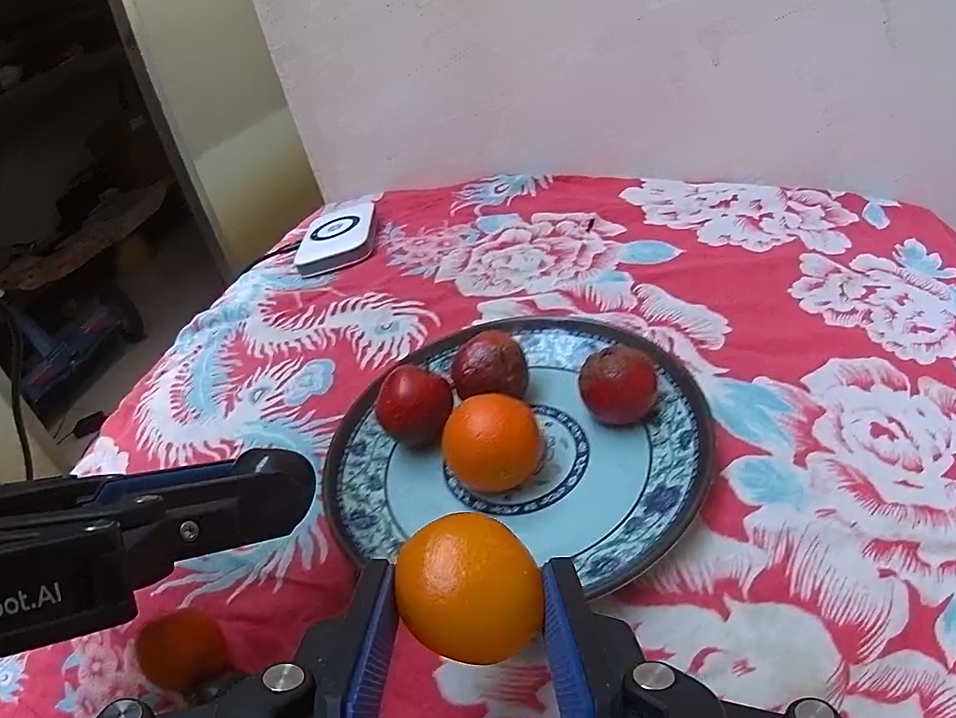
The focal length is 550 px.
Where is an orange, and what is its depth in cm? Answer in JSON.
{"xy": [468, 591], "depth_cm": 11.0}
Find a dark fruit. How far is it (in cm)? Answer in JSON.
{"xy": [414, 401], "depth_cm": 20.7}
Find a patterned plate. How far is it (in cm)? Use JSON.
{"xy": [610, 496], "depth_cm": 18.4}
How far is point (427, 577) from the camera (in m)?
0.113
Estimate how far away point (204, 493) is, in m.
0.126
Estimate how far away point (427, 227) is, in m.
0.397
